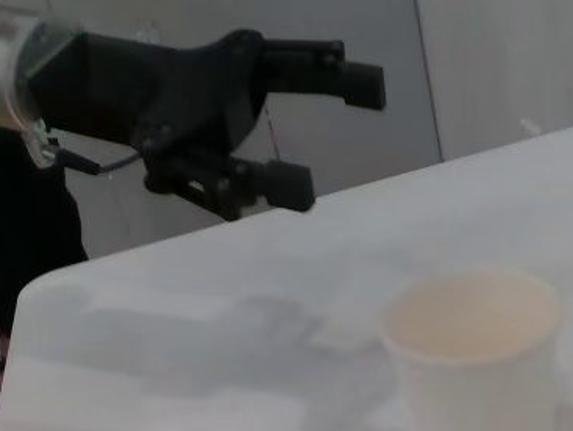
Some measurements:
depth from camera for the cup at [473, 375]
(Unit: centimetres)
~35 centimeters.

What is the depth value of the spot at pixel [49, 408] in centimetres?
~54 centimeters.

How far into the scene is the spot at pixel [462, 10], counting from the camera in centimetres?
~183 centimeters.

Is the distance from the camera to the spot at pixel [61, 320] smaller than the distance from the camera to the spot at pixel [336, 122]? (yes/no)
Yes.

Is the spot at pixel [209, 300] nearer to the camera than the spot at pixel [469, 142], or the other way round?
The spot at pixel [209, 300].

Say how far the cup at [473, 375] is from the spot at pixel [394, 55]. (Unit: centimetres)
~181 centimeters.

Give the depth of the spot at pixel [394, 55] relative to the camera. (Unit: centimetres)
~211 centimeters.

